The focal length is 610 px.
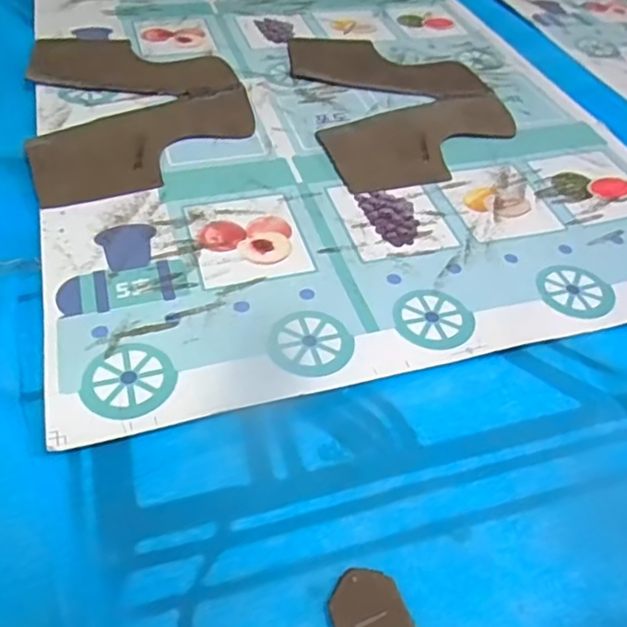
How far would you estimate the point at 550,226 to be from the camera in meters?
0.365

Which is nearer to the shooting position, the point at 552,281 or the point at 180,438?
the point at 180,438

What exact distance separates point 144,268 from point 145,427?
9.6 cm

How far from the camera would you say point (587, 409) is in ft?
0.924

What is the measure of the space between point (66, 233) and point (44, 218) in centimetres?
1.8

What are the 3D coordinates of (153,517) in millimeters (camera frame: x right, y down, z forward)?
(-61, 78, 232)

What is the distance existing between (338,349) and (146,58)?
0.310 m

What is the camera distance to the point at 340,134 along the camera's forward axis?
1.330 feet

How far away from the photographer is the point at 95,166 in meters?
0.362

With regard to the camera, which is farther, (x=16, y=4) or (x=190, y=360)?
(x=16, y=4)

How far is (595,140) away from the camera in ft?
1.397

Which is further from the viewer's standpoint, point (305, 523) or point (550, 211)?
point (550, 211)

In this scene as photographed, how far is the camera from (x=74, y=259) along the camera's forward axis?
1.031 feet

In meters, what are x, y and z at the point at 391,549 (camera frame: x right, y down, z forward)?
(0.029, 0.089, 0.230)

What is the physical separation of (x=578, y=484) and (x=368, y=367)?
0.333 feet

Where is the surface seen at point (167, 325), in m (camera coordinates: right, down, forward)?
(-0.069, 0.005, 0.288)

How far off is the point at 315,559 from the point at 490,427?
100 millimetres

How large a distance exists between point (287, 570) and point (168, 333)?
4.73 inches

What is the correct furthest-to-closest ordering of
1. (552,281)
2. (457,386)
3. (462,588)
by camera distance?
(552,281)
(457,386)
(462,588)

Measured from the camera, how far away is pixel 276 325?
29.3 cm

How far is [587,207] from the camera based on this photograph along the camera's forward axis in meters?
0.376

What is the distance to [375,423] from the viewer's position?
267 mm

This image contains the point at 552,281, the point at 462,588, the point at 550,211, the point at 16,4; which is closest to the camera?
the point at 462,588
